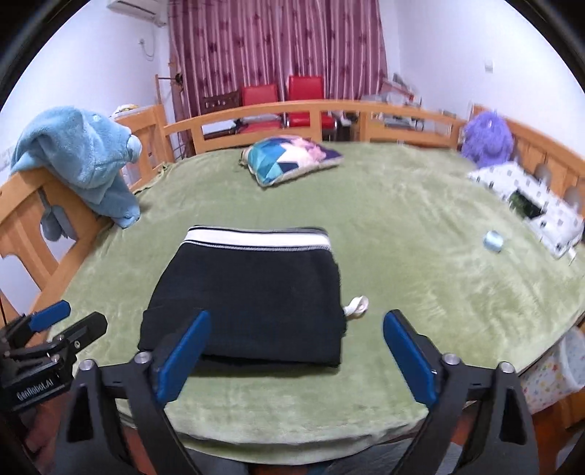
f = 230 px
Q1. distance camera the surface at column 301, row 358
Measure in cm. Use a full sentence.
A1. The surface at column 301, row 358 has a depth from the camera of 26.2 cm.

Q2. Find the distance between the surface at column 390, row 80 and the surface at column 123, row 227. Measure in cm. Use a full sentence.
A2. The actual distance between the surface at column 390, row 80 and the surface at column 123, row 227 is close to 265.1 cm.

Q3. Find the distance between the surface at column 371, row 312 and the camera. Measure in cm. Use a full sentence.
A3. In camera coordinates, the surface at column 371, row 312 has a depth of 35.2 cm.

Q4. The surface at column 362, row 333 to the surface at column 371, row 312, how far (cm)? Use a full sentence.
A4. As the crow flies, the surface at column 362, row 333 to the surface at column 371, row 312 is 4.4 cm.

